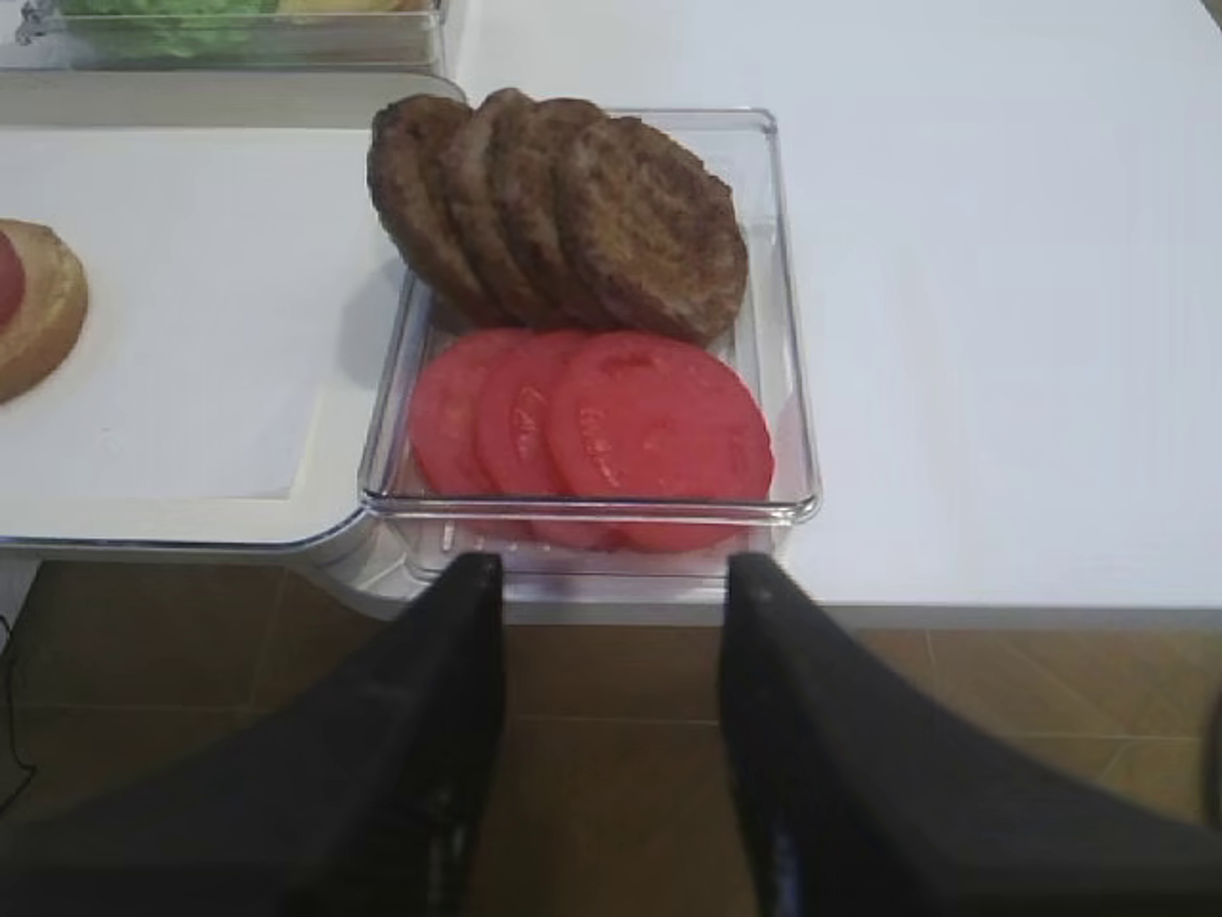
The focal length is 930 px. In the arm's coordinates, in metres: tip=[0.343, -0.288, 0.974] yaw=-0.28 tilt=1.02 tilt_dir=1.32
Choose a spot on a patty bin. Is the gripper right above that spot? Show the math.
Patty bin: at (787, 365)
Going straight down, the gripper lands at: (638, 881)
Gap right in the picture ≈ 0.060 m
Gap up in the picture ≈ 0.183 m
Picture right, in the arm's axes = (cos(yaw), sin(yaw)) = (cos(-0.28), sin(-0.28)) = (0.961, -0.276)
Picture up, in the arm's axes = (-sin(yaw), cos(yaw)) = (0.276, 0.961)
Move = gap right × picture right + gap up × picture up = 0.060 × (0.961, -0.276) + 0.183 × (0.276, 0.961) = (0.108, 0.159) m
Goal = tip + move = (0.343, -0.288) + (0.108, 0.159) = (0.451, -0.129) m
Length of the move = √(0.108² + 0.159²) = 0.192 m
Lined up (within 0.02 m)? 0.192 ≥ 0.02, so no
